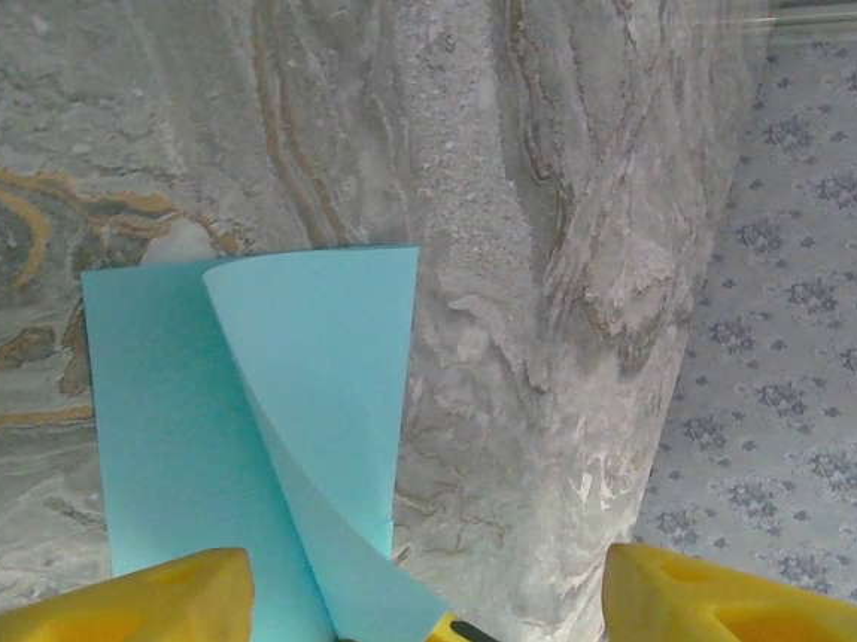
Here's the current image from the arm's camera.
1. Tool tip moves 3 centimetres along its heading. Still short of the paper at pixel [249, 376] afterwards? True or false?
true
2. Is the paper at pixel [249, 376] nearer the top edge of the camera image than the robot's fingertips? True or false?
True.
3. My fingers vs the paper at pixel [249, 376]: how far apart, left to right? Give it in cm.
Something like 4.4 centimetres left.
